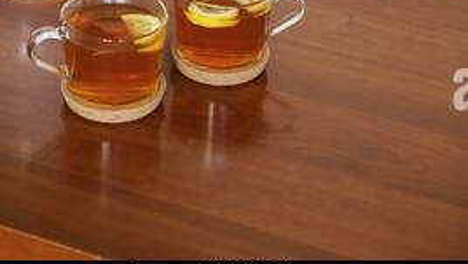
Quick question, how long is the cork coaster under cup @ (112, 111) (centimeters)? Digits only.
7.4
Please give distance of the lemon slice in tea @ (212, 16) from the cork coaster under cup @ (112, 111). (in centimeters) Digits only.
11.9
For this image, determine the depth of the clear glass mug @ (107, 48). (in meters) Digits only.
1.426
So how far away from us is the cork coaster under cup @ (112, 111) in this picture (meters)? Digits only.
1.440
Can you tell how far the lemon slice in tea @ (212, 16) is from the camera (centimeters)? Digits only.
148.5
